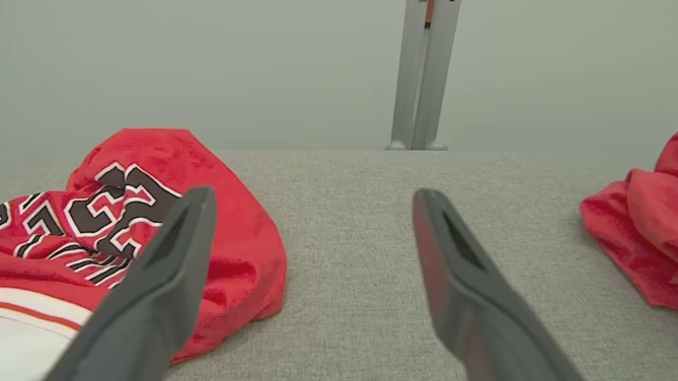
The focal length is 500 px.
[INFO] distance from camera to the spot at <647, 234>: 32 centimetres
[INFO] the spot at <103, 137> distance from viewpoint: 75 centimetres
[INFO] farthest of the spot at <561, 167> and the spot at <219, 324>: the spot at <561, 167>
[INFO] the spot at <370, 366> distance from viewpoint: 26 centimetres
[INFO] measured depth of the spot at <507, 314>: 8 centimetres
[INFO] camera-to-spot at <270, 286> distance: 28 centimetres
